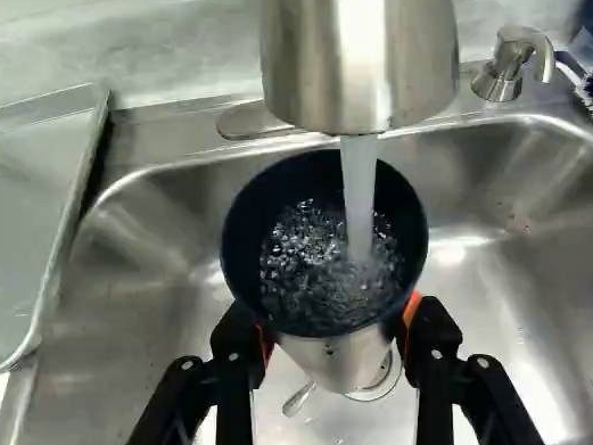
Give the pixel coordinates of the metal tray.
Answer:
[14, 227]

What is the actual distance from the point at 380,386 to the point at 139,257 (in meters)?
0.341

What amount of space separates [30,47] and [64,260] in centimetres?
26.0

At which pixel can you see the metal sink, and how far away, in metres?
(538, 362), 0.290 metres

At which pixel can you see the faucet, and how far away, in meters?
(356, 44), 0.055 meters

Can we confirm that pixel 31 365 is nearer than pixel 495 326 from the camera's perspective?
Yes

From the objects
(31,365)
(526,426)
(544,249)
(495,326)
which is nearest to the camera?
(526,426)

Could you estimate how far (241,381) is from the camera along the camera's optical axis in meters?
0.111

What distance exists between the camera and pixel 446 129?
27.2 cm

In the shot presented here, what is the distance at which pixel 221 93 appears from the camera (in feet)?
1.175

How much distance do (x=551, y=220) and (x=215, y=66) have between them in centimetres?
43.5

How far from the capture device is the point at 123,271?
1.031 feet

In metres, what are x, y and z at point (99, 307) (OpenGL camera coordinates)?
(-0.183, -0.081, -0.275)

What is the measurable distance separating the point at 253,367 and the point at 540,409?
37.4cm

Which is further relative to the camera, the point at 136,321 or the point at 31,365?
the point at 136,321

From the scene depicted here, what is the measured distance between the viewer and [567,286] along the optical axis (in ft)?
0.849

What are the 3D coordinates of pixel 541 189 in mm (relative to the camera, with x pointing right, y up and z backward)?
(277, 38, -273)

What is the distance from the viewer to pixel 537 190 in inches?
10.88

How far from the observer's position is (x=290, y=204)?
136 millimetres

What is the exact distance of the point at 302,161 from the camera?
121mm
